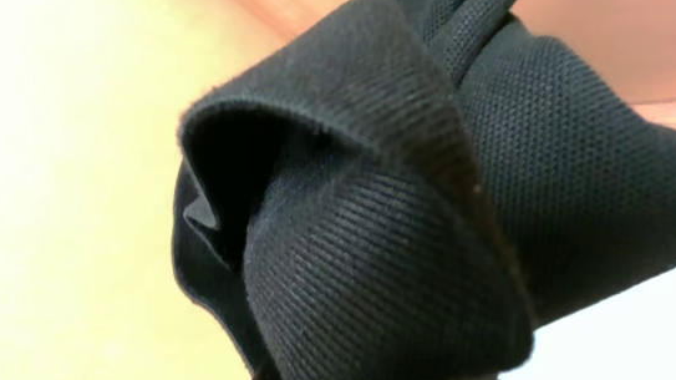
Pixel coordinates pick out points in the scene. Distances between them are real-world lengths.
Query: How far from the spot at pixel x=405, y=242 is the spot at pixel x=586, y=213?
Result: 1.1 in
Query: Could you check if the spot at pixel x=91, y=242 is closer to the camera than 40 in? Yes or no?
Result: yes
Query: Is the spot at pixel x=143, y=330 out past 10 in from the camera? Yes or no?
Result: yes
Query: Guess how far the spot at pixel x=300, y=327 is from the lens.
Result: 2.6 in
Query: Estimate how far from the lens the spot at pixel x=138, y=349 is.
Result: 18.1 in
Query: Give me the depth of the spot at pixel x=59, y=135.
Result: 16.5 in
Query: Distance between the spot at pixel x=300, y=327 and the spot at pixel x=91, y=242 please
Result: 17.8 in
